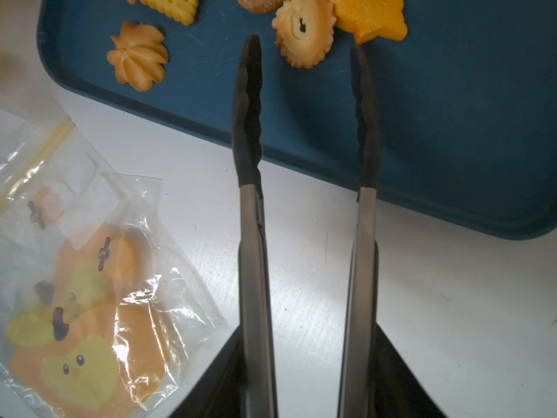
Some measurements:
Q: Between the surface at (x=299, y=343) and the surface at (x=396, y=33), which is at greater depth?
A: The surface at (x=299, y=343)
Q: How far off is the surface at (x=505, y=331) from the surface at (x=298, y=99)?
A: 20.9 centimetres
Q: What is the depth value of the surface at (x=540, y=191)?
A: 13.5 centimetres
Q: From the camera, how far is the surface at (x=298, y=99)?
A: 16.3 centimetres
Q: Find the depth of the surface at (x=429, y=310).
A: 15.7 centimetres
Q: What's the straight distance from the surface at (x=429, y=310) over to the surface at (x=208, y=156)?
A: 19.2 centimetres
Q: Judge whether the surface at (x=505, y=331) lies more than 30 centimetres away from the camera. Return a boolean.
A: False
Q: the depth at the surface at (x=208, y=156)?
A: 18.2 centimetres
